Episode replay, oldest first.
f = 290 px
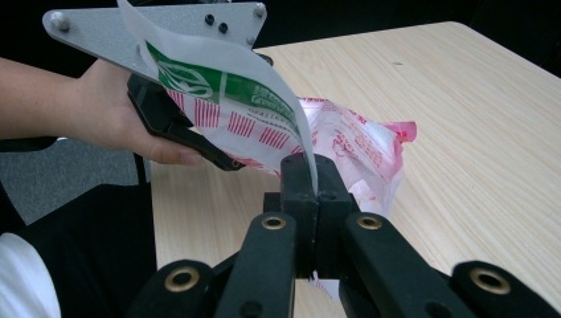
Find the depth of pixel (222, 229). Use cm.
25.6
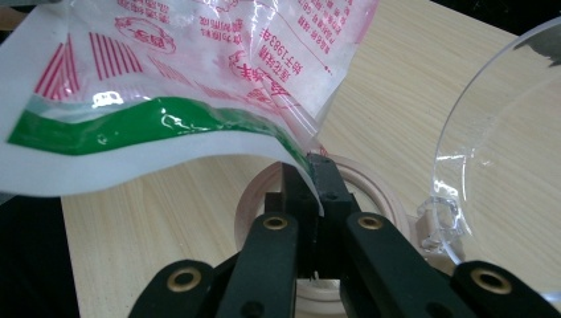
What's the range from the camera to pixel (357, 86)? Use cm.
34.3
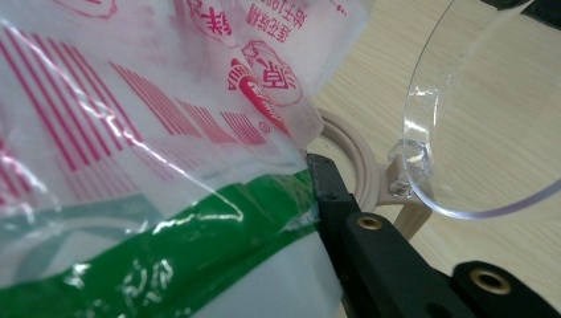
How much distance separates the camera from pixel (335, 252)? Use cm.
7.3
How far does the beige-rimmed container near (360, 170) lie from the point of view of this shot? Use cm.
11.8
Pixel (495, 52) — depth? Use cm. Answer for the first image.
49.0
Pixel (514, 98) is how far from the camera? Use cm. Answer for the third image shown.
29.3
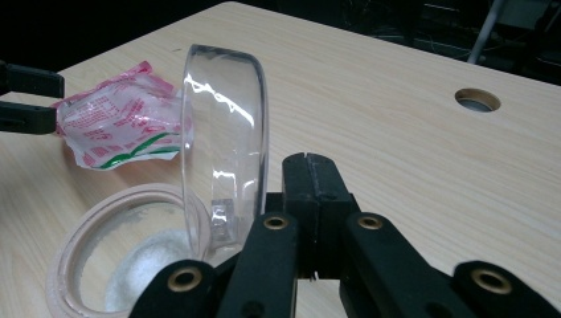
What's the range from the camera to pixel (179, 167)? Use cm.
30.4
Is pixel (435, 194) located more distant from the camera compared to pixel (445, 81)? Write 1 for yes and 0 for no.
0
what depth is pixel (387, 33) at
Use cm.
176.4
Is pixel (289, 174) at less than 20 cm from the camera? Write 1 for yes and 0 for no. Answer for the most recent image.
1
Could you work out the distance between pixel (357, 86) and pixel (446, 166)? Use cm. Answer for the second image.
24.2
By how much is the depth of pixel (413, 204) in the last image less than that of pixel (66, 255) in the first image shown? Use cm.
7.4
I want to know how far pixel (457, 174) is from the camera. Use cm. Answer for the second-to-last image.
23.6
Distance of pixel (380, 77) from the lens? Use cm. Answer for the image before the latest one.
30.8
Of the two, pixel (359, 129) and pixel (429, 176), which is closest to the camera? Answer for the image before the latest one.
pixel (429, 176)
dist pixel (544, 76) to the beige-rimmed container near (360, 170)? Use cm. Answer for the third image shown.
33.9
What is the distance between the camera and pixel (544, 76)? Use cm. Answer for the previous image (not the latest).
31.5
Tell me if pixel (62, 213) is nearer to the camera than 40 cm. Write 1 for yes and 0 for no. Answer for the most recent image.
1
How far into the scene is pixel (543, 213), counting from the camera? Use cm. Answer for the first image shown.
27.5
